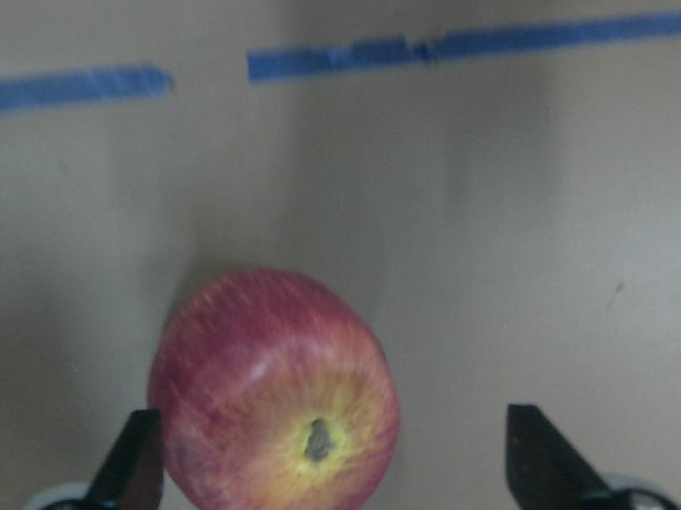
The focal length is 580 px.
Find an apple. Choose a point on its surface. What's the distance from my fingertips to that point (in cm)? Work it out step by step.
Where the fingertips would meet: at (330, 420), depth ≈ 16.0 cm
Apple: at (273, 392), depth ≈ 17.0 cm
Forward = object depth − fingertip depth = 17.0 − 16.0 = 1.0 cm
Right of the fingertips ≈ -1.6 cm
Down from the fingertips ≈ -0.5 cm
Total distance = √(forward² + right² + down²) = √(1.0² + (-1.6)² + (-0.5)²) = 2.0 cm
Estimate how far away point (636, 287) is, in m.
0.259
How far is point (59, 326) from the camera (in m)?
0.197
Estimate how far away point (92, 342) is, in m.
0.201
